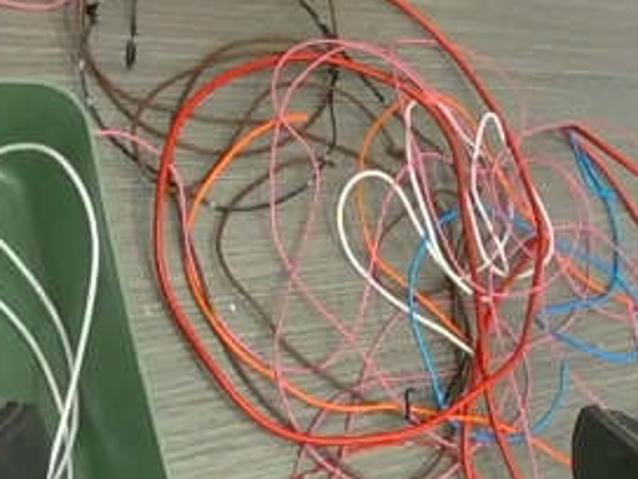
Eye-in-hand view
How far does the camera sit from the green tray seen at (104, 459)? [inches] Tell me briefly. The camera is separated from the green tray seen at (104, 459) by 11 inches.
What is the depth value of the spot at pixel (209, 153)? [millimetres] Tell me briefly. Measured from the camera, the spot at pixel (209, 153) is 367 millimetres away.
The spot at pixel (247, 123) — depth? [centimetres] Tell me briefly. From where the picture was taken, the spot at pixel (247, 123) is about 38 centimetres away.
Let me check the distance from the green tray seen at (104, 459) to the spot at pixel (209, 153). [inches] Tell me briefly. Straight-line distance, the green tray seen at (104, 459) to the spot at pixel (209, 153): 5 inches.
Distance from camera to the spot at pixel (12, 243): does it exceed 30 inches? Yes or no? No.
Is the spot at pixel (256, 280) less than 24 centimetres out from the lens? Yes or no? No.
